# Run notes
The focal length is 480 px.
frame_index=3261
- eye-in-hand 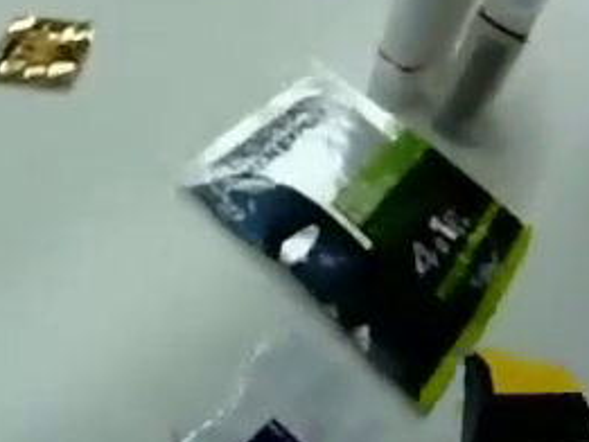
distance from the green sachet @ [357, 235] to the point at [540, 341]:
4.5 inches.
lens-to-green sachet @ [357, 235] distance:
8.8 inches.
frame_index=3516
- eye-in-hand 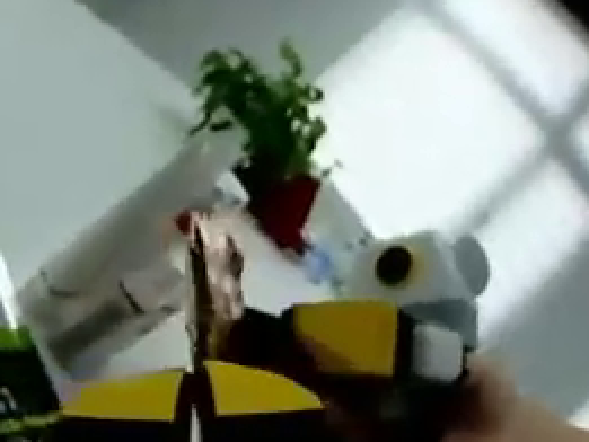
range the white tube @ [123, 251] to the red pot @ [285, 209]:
37.2 inches.
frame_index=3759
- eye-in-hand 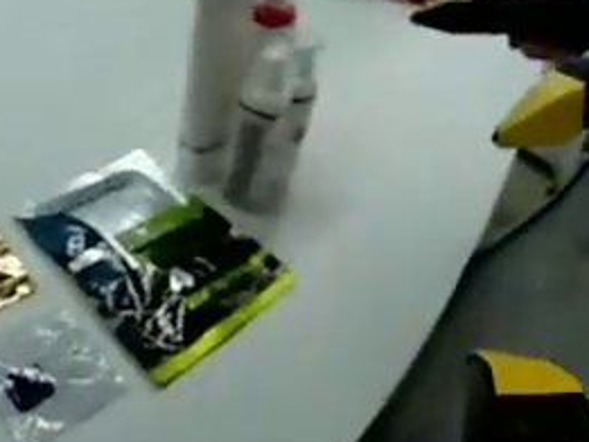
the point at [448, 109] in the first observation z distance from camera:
10.2 inches.
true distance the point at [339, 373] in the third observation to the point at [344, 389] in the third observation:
0.4 inches.
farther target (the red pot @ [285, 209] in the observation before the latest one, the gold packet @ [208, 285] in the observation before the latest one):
The red pot.
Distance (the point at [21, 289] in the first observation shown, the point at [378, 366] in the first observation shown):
6.1 inches.
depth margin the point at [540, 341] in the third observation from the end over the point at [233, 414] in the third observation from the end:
1.7 inches.
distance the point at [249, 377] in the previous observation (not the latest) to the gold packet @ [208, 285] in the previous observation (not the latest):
1.5 inches.
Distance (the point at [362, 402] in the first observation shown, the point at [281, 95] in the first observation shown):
6.6 inches.
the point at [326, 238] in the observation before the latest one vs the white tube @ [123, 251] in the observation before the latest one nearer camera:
The white tube @ [123, 251] in the observation before the latest one.
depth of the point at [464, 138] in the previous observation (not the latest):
98.1 inches.
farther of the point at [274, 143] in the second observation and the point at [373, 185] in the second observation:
The point at [373, 185] in the second observation.
